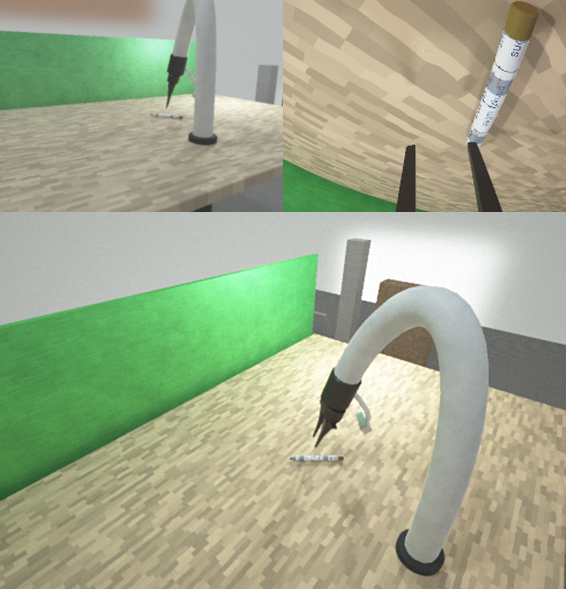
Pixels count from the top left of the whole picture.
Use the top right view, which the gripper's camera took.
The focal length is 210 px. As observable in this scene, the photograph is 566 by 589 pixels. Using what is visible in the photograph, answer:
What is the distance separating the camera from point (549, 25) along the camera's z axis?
90 millimetres

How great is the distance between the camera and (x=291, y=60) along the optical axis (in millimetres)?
136

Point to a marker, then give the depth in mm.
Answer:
[504,66], 101 mm

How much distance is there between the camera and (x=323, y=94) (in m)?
0.17

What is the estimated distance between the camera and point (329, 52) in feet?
0.41

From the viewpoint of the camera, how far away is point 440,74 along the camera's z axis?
13.0 centimetres

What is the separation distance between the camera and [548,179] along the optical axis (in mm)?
287

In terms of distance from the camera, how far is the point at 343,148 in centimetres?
26.4

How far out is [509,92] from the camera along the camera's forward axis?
0.14m
